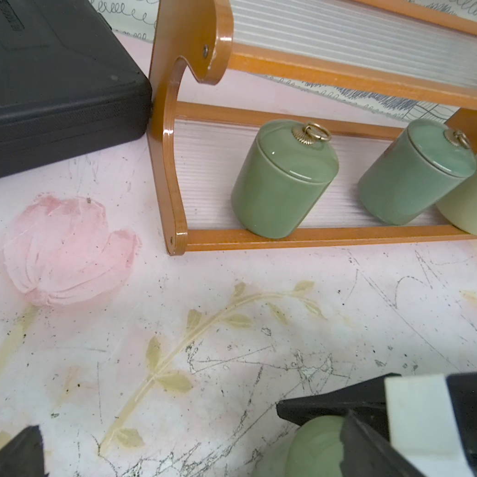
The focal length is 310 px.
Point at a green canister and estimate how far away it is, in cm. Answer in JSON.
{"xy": [291, 163], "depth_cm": 24.4}
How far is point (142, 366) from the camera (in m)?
0.246
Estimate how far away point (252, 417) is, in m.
0.251
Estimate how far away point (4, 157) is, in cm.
26.4
